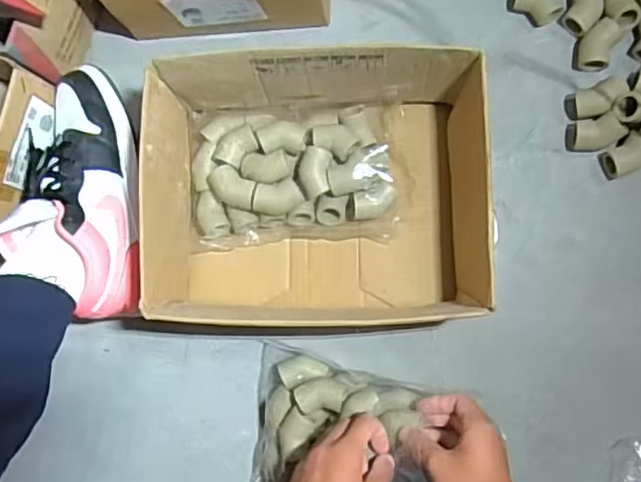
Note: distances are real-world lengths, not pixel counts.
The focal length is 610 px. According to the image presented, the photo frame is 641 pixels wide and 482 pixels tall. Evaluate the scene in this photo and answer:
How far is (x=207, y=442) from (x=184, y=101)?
0.346m

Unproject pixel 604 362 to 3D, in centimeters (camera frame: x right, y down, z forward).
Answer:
(27.3, 11.7, 58.7)

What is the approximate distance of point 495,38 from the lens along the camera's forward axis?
62.4 centimetres

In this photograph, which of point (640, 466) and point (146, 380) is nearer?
point (640, 466)

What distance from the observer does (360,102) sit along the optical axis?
60.4cm

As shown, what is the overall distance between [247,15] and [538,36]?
29.4 cm

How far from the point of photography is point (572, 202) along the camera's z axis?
603mm

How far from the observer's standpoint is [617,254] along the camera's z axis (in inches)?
23.35

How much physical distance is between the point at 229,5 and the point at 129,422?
1.431 ft

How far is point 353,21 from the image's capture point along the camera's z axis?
657mm

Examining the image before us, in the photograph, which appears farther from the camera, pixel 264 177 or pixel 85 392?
pixel 85 392

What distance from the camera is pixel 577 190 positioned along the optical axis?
60.2 cm

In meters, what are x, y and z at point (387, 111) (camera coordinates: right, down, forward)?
(0.068, -0.132, 0.625)

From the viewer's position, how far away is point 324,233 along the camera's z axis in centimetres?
61.6

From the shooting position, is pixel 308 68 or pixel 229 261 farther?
pixel 229 261

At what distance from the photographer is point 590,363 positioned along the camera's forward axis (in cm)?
58.9

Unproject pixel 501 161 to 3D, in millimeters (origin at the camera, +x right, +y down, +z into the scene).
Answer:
(182, -80, 616)

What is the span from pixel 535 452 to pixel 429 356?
5.18 inches

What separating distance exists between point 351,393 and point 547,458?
7.70 inches

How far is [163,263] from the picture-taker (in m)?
0.557

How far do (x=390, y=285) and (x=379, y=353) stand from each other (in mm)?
69
